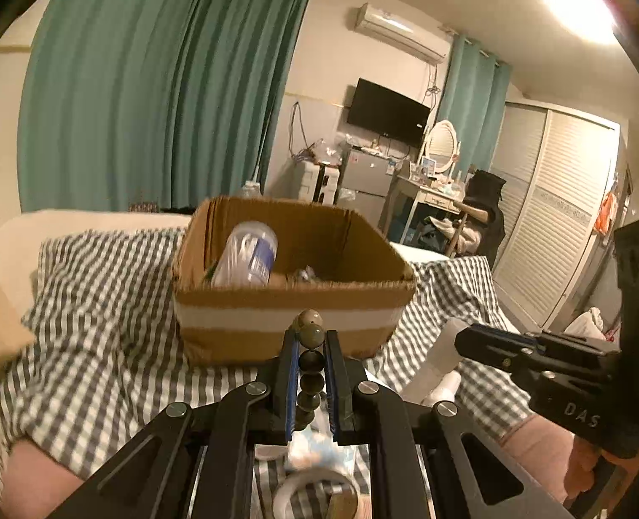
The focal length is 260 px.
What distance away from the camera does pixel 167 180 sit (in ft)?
6.063

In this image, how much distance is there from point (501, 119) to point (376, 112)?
1547mm

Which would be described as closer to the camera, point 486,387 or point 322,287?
point 322,287

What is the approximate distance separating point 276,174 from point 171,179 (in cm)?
91.7

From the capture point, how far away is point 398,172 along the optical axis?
7.150ft

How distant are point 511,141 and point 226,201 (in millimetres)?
2903

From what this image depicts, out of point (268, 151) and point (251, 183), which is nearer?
point (251, 183)

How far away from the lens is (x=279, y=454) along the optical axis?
0.210 metres

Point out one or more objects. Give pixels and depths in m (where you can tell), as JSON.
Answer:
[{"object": "tape roll", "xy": [315, 490], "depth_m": 0.186}, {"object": "clear plastic bottle", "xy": [248, 253]}, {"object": "open cardboard box", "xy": [263, 346], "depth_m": 0.266}]

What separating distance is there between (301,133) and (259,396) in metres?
2.157

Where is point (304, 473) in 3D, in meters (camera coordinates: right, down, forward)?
(-0.012, 0.201, 0.183)

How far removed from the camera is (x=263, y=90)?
1724 millimetres

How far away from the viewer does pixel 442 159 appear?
213.5 centimetres

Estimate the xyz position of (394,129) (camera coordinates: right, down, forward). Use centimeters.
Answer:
(65.0, -112.1, 198.0)

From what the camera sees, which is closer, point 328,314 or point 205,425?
point 205,425

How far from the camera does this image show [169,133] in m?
1.660

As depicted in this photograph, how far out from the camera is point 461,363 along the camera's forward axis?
14.12 inches

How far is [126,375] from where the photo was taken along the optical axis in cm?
20.8
